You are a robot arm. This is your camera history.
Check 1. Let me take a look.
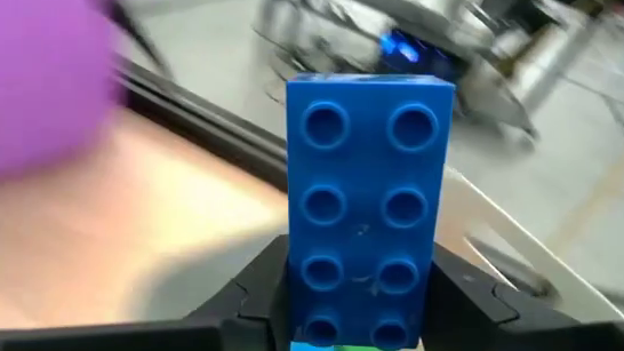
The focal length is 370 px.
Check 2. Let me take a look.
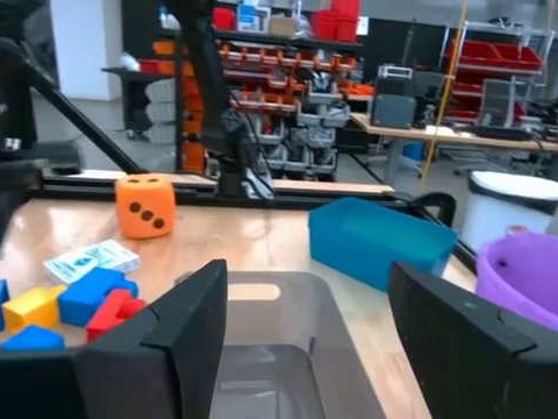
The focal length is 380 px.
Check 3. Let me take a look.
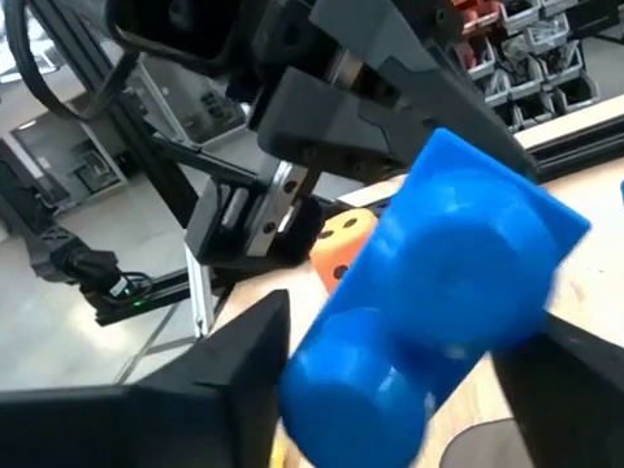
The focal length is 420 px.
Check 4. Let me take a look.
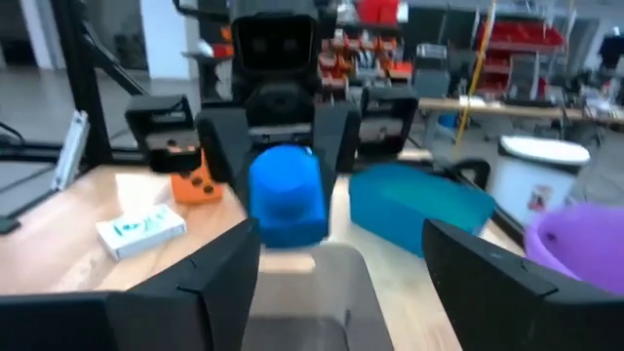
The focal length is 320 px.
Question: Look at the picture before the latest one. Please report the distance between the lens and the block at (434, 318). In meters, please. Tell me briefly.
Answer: Estimated at 0.065 m.

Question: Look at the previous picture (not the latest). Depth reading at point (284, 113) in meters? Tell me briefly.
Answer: Looks like 0.139 m.

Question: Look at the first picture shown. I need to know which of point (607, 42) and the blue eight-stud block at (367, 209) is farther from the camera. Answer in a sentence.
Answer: Point (607, 42) is more distant.

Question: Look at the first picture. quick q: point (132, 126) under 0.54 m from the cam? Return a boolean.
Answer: true

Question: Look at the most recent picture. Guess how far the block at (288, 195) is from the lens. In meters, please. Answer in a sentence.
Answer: It's about 0.121 m away.

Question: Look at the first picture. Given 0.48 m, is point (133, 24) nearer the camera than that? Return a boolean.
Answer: true

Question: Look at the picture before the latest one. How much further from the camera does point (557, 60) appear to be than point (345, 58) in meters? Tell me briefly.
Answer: 1.617 m, approximately.

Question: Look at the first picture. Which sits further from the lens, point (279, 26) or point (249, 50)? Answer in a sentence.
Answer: Point (279, 26) is the more distant one.

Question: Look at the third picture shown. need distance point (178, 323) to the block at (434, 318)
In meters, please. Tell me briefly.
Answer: About 2.709 m, straight-line.

